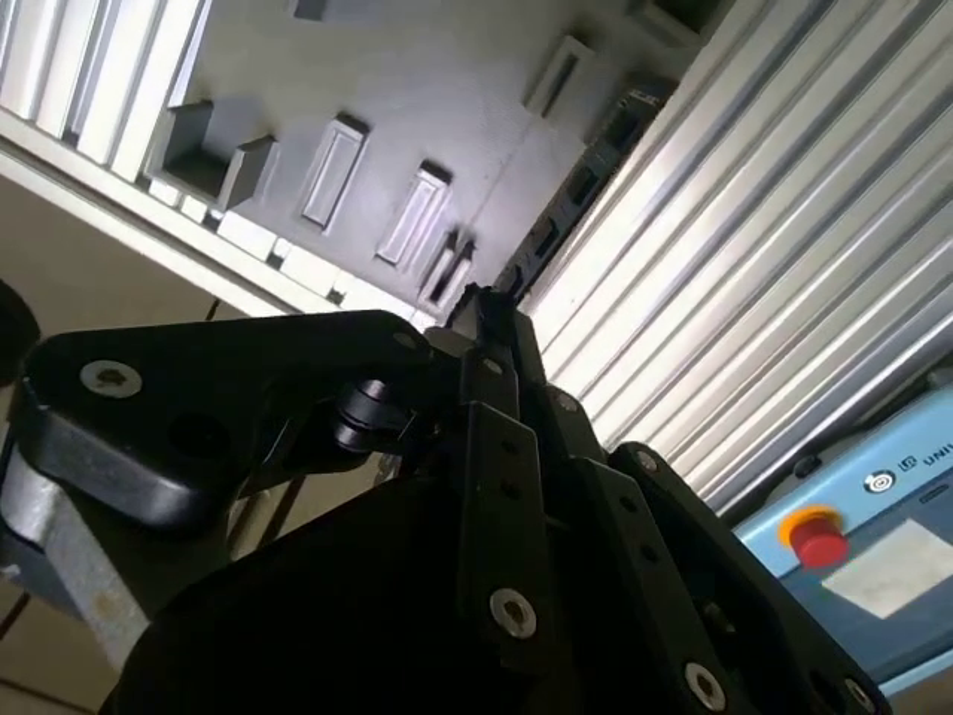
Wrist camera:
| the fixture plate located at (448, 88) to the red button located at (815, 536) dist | 32 centimetres |
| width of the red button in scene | 3 centimetres |
